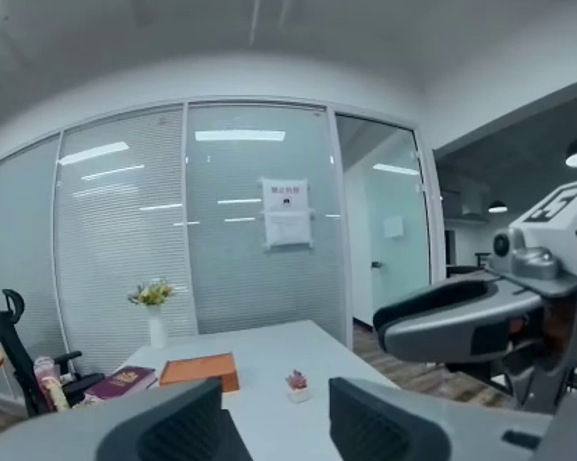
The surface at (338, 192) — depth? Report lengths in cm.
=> 161.7 cm
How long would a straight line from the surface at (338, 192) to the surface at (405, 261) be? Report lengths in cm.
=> 115.9 cm
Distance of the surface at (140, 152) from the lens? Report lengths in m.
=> 1.330 m
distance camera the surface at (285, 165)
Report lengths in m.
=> 1.552 m
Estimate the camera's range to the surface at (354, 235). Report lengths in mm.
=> 2768 mm
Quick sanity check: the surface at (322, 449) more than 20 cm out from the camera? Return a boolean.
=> True
